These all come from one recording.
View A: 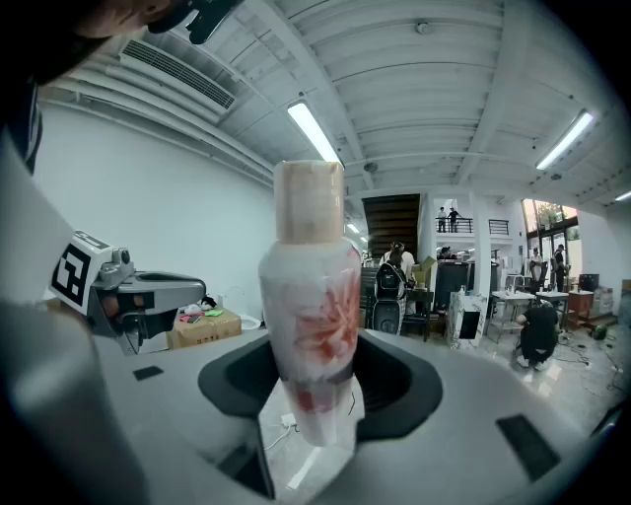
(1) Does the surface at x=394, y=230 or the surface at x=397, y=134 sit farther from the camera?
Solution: The surface at x=394, y=230.
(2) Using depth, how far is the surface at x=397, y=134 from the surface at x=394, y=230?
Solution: Approx. 8.2 feet.
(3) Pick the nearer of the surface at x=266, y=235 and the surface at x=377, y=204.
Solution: The surface at x=266, y=235.
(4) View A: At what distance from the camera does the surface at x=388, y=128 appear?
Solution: Approx. 4.6 feet.
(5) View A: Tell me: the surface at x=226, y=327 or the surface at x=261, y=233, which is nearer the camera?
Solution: The surface at x=226, y=327.
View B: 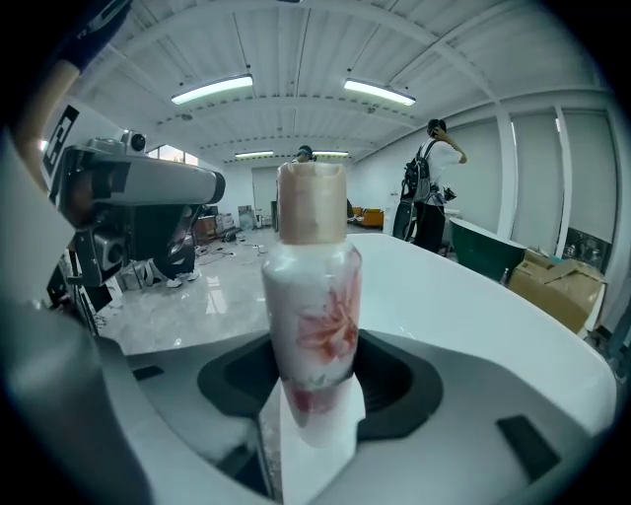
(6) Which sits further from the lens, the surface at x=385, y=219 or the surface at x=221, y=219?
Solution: The surface at x=221, y=219.
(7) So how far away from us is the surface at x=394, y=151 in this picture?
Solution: Approx. 11.9 feet.
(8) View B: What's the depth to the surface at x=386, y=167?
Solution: Approx. 13.5 feet.
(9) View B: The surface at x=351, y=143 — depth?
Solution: Approx. 13.6 feet.
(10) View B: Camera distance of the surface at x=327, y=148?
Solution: Approx. 14.2 feet.
